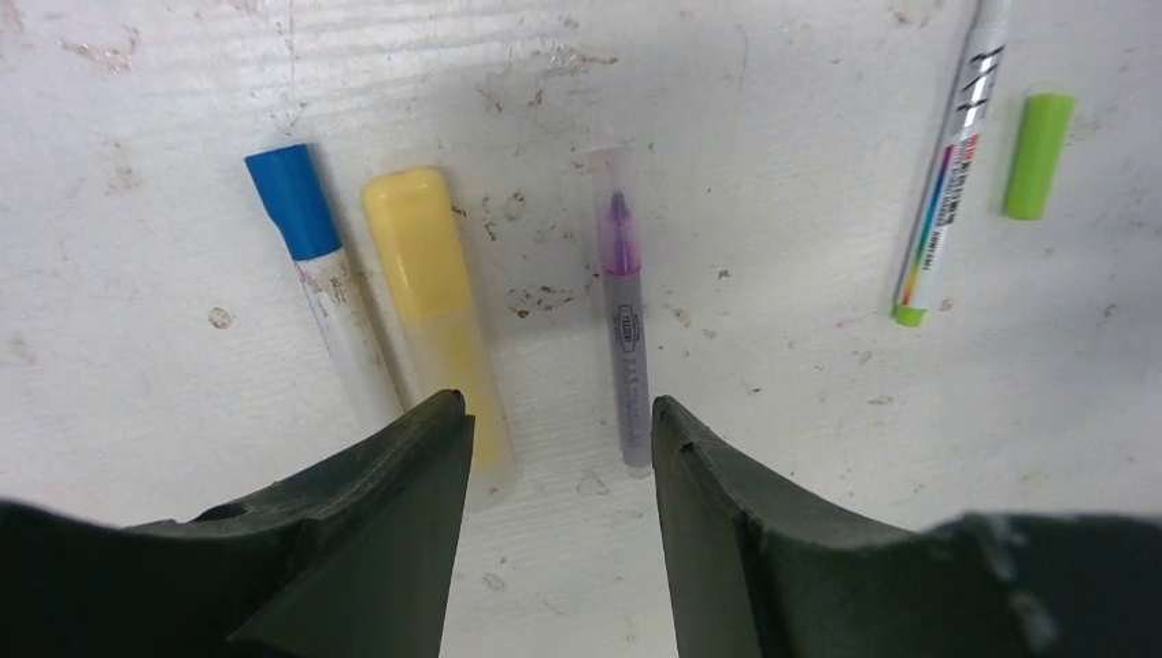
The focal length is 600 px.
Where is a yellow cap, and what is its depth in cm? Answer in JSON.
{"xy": [404, 195], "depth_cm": 16.7}
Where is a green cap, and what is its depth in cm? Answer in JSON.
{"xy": [1047, 106], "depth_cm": 19.6}
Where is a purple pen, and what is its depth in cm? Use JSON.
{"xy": [611, 158], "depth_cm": 18.7}
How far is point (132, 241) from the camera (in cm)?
17.4
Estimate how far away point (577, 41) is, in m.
0.173
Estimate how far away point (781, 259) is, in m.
0.210
